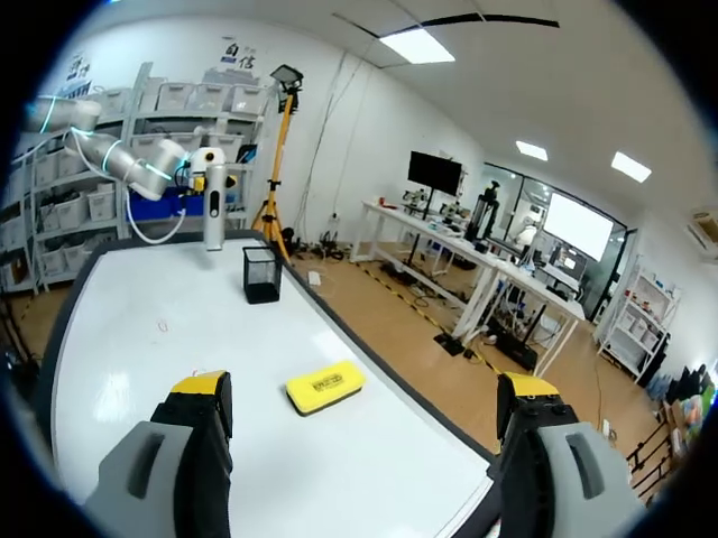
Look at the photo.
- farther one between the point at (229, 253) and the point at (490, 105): point at (490, 105)
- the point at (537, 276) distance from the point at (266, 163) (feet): 8.9
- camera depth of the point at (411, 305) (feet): 7.4
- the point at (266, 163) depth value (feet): 6.9
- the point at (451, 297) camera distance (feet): 7.3
